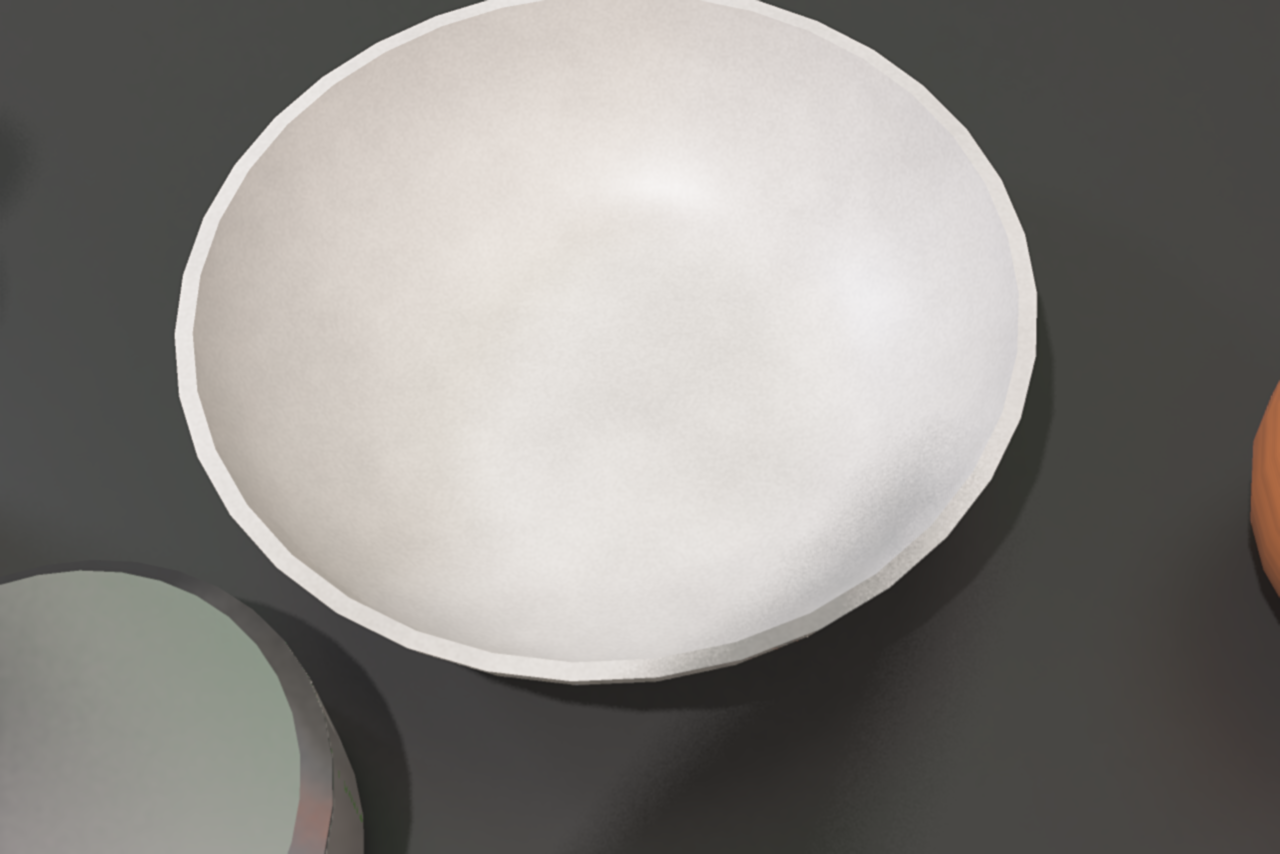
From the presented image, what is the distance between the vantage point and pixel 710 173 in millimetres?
334

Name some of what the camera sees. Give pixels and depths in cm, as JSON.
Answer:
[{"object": "bowl", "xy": [606, 334], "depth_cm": 32.2}]

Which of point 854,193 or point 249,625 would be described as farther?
point 854,193

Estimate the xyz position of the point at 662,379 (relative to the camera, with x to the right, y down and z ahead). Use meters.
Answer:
(0.004, -0.009, 0.316)

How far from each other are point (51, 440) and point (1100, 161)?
219mm

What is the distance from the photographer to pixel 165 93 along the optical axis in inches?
14.40

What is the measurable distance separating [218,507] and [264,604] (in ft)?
0.08

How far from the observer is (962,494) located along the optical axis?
0.26 meters

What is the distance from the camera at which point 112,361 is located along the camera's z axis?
12.89 inches

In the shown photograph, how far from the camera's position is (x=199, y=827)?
240 mm

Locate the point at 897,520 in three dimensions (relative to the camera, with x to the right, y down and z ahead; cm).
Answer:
(4.3, 1.6, 27.8)

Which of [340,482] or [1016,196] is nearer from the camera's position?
[340,482]

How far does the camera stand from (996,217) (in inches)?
11.50

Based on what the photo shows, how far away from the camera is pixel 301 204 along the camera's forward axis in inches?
12.35

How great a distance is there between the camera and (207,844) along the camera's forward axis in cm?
23.8

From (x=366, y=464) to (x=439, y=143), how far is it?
0.07 m

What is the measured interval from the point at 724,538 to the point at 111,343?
5.12 inches
